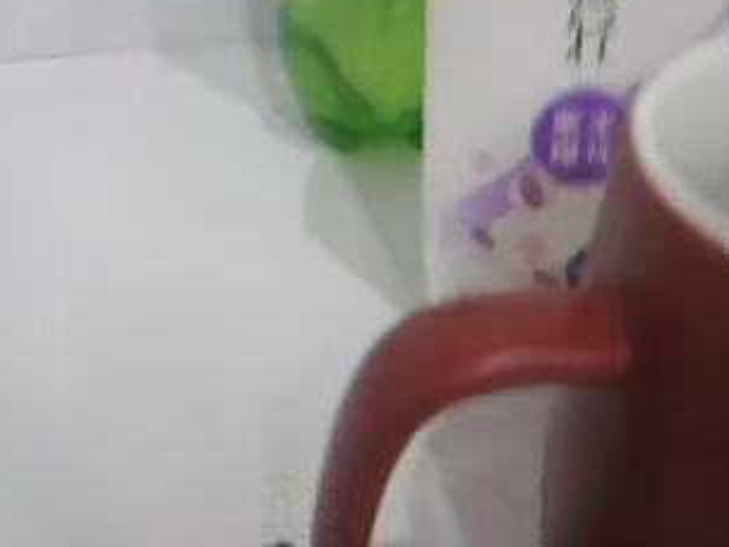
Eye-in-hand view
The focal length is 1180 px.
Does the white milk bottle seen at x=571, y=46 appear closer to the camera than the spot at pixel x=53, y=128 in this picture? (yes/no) Yes
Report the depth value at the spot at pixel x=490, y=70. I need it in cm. 21.5
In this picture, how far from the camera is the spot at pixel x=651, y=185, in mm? 130
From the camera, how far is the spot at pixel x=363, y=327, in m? 0.250
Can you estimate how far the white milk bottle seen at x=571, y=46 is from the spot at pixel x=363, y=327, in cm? 7.5
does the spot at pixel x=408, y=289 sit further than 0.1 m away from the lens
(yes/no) Yes
